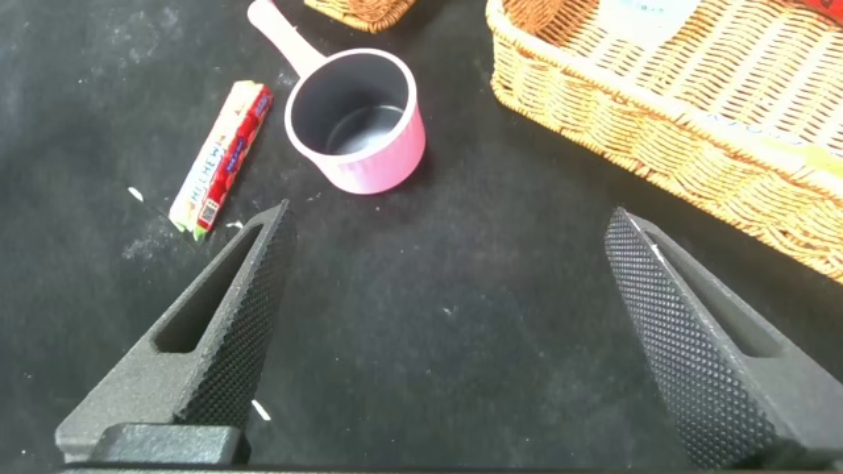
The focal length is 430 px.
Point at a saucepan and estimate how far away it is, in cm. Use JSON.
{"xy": [352, 117], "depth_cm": 33.0}
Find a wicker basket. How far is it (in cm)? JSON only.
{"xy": [747, 67], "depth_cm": 28.0}
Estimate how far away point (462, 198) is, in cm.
29.2
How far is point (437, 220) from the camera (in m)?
0.290
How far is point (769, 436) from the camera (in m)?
0.070
